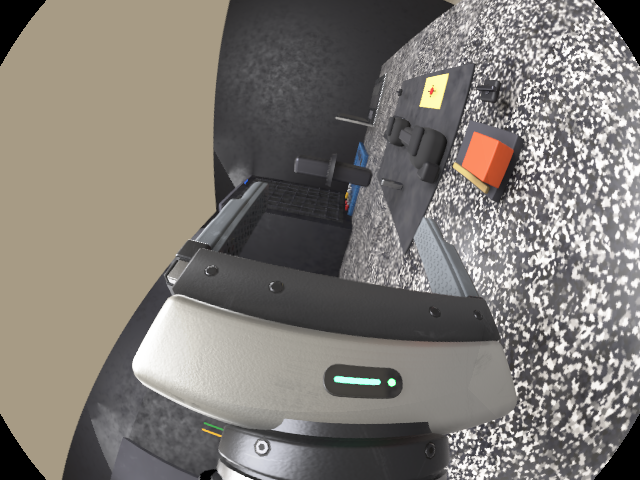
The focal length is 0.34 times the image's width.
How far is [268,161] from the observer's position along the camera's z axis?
240.5cm

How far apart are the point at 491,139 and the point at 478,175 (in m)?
0.045

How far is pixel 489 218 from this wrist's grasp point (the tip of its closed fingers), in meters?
0.208

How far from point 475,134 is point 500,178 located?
63 mm

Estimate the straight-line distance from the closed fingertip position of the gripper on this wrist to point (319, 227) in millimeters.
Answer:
1199

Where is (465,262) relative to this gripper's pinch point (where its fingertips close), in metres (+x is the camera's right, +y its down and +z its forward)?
(0.184, 0.051, 0.107)

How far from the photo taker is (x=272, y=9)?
132.8 centimetres

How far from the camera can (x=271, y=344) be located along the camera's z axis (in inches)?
1.81

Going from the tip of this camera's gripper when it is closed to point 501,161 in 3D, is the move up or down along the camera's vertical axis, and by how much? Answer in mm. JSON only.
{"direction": "up", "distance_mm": 64}

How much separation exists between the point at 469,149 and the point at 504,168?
2.16 inches

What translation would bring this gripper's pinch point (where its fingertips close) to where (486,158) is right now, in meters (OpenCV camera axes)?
(0.162, -0.068, 0.028)

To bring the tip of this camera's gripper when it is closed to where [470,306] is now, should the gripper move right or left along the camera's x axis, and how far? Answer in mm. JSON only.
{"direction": "right", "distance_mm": 37}

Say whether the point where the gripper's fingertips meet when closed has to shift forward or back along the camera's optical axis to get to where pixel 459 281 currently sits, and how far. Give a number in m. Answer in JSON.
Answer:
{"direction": "back", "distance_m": 0.055}

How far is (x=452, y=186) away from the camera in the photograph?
319mm

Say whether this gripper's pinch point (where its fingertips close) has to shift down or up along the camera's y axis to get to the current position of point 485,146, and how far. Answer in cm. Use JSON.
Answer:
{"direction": "up", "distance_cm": 8.4}

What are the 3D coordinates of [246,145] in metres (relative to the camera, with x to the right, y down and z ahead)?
(-0.858, -1.104, 2.303)

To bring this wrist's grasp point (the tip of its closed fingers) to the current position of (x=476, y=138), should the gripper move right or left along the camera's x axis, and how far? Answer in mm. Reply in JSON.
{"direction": "right", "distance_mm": 169}

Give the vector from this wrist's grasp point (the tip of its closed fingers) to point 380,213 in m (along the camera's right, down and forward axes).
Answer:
(0.200, -0.075, 0.616)

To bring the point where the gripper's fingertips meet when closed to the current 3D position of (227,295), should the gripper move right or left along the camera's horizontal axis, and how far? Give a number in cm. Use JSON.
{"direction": "left", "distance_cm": 4.3}

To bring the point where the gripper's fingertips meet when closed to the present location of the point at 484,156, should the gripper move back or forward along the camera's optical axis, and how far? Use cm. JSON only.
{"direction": "forward", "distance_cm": 3.1}
